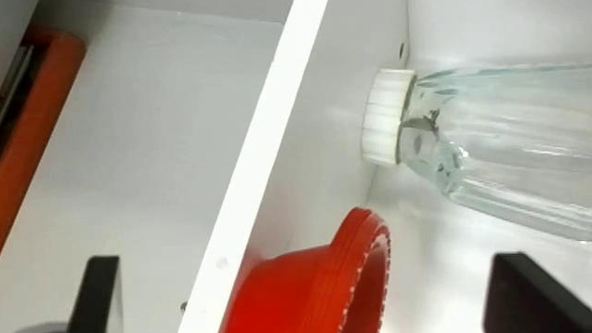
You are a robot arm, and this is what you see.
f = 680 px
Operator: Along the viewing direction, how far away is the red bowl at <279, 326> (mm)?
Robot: roughly 307 mm
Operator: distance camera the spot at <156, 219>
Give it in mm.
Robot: roughly 696 mm
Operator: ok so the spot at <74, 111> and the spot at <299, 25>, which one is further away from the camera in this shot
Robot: the spot at <74, 111>
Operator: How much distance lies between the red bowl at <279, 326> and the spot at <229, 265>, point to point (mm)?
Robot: roughly 40 mm
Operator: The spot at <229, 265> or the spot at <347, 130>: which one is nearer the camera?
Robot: the spot at <229, 265>
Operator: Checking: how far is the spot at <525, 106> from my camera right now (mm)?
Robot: roughly 519 mm
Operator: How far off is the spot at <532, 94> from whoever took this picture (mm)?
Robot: roughly 521 mm
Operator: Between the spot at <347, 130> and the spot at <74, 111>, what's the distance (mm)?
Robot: roughly 399 mm
